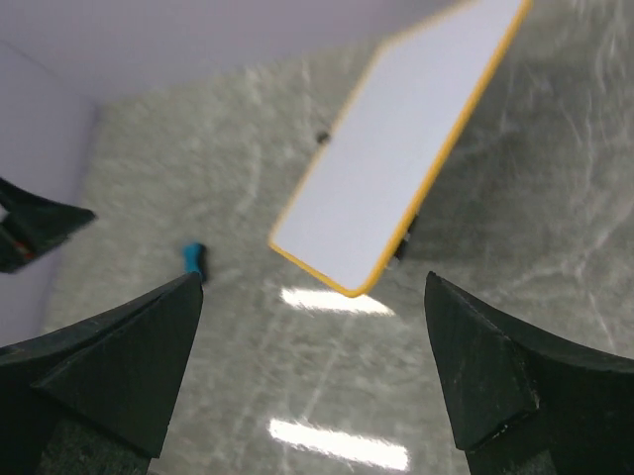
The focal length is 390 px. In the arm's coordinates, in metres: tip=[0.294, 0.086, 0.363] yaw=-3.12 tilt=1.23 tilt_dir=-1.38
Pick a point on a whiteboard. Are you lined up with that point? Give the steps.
Whiteboard: pixel (342, 225)
Spot straight below the gripper: (452, 337)
Offset right in the picture ≈ -0.077 m
Offset up in the picture ≈ 0.105 m
Picture right, in the arm's axes = (cos(yaw), sin(yaw)) = (cos(-3.12), sin(-3.12)) = (-1.000, -0.022)
Picture up, in the arm's axes = (-sin(yaw), cos(yaw)) = (0.022, -1.000)
Move = offset right · picture right + offset up · picture up = -0.077 · (-1.000, -0.022) + 0.105 · (0.022, -1.000) = (0.079, -0.103) m
New position = tip + move = (0.294, 0.086) + (0.079, -0.103) = (0.373, -0.017) m
Distance to move = √(0.079² + (-0.103)²) = 0.130 m
Lined up (within 0.02 m)? 0.130 ≥ 0.02, so no
